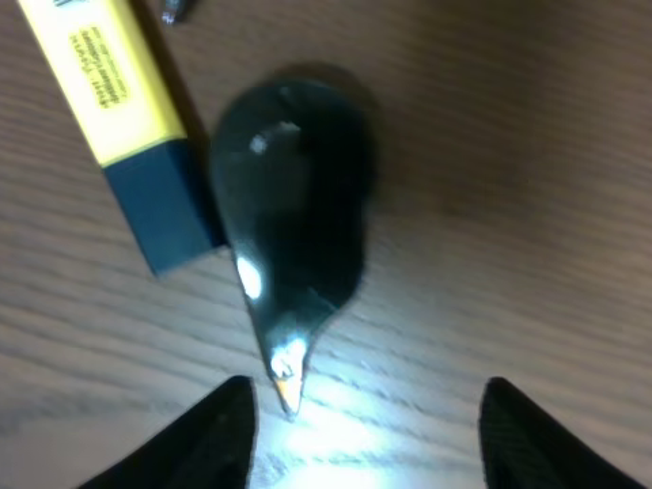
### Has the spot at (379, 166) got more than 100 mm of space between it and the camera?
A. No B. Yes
B

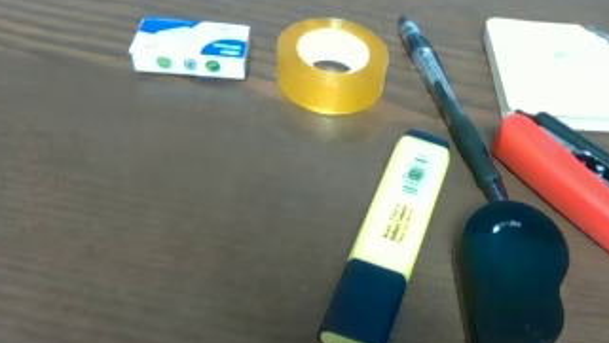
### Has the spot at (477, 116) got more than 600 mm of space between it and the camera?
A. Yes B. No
B

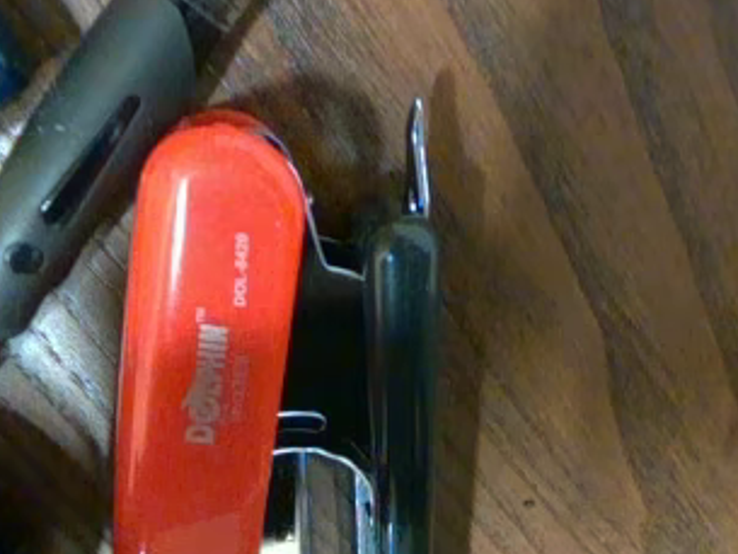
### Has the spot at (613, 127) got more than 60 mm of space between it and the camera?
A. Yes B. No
A

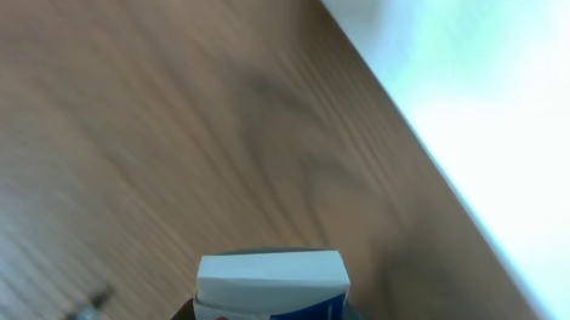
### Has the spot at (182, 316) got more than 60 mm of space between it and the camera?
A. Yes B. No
A

